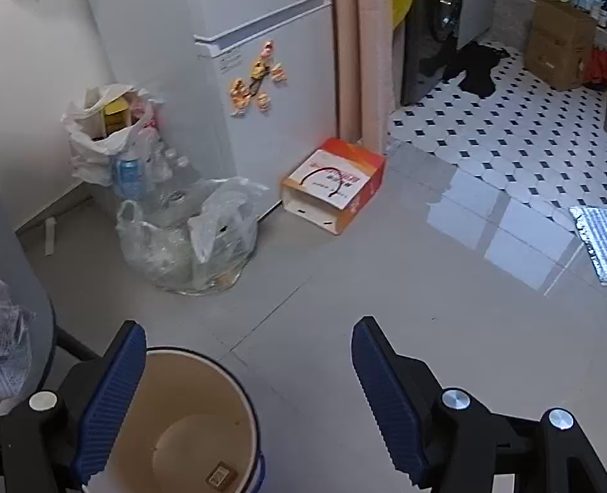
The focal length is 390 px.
Find the depth of the point at x=437, y=162. In cm, please. Answer: about 132.2 cm
Distance from the point at x=310, y=13 to the point at x=471, y=93 (cm)? Answer: about 109.9 cm
Distance from camera to the point at x=471, y=93 minus distance to the point at x=167, y=385: what is it (cm)? Answer: about 112.0 cm
Which has more distance from the camera: the point at x=16, y=250 or the point at x=310, y=13? Answer: the point at x=310, y=13
Please determine how far apart the point at x=167, y=385 and the point at x=75, y=230 are. In cm, please. Answer: about 89.4 cm
Using depth, how far is the point at x=220, y=413 from the point at x=16, y=250 (cm)? Answer: about 40.9 cm
Estimate how far from the lens the point at x=75, y=230 is. In cm, please. Answer: about 115.9 cm
